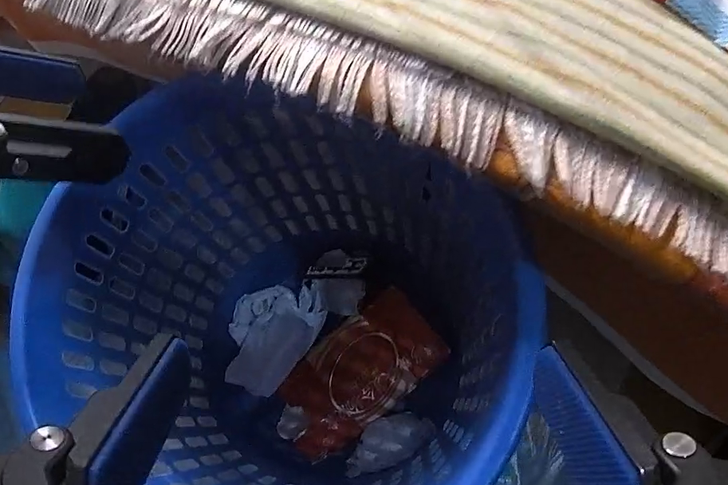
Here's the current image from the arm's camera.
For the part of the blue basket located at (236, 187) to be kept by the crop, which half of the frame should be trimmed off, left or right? right
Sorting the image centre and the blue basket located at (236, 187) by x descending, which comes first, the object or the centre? the centre
